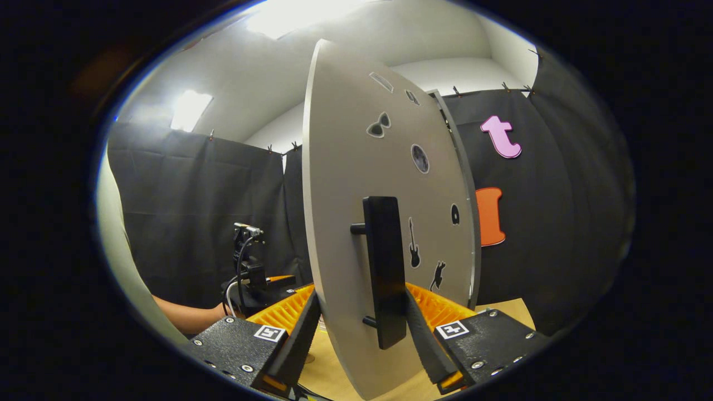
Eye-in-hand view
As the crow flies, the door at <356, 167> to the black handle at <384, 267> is 9.2 centimeters.
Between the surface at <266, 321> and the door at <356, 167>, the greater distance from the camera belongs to the door at <356, 167>.
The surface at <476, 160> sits 66.1 centimeters from the camera.
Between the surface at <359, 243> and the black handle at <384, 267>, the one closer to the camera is the black handle at <384, 267>.
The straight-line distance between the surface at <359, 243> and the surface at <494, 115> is 100.2 centimeters.
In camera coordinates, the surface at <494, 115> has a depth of 59.6 centimeters.
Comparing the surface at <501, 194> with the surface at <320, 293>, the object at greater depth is the surface at <501, 194>.
